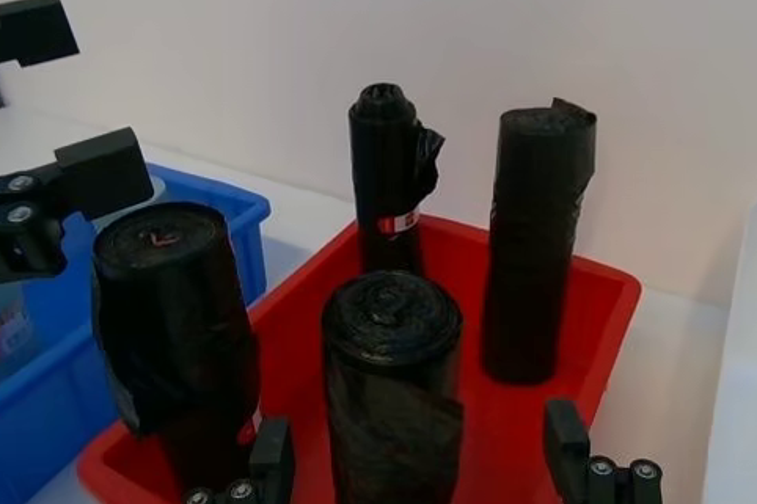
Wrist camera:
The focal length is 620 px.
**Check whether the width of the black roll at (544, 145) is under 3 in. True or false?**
True

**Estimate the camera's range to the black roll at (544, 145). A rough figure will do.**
Somewhere near 11 in.

